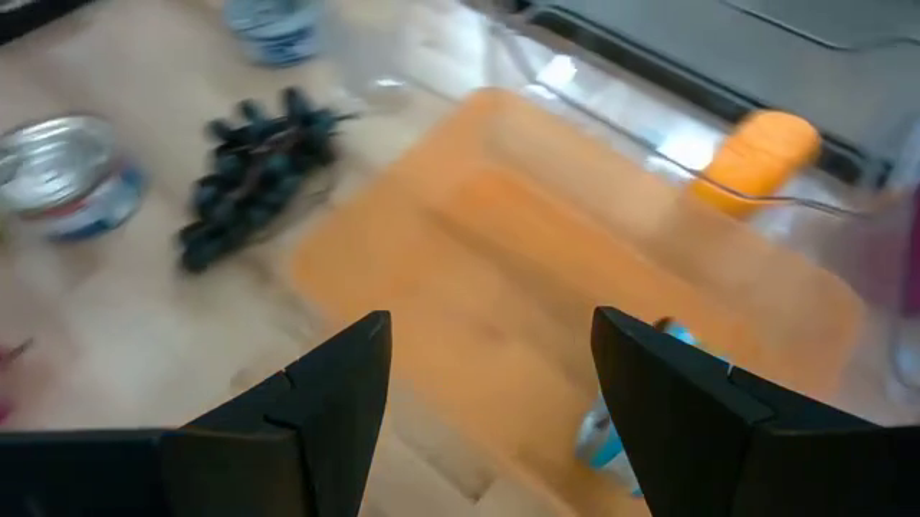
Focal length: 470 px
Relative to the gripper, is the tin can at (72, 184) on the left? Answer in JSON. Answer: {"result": true}
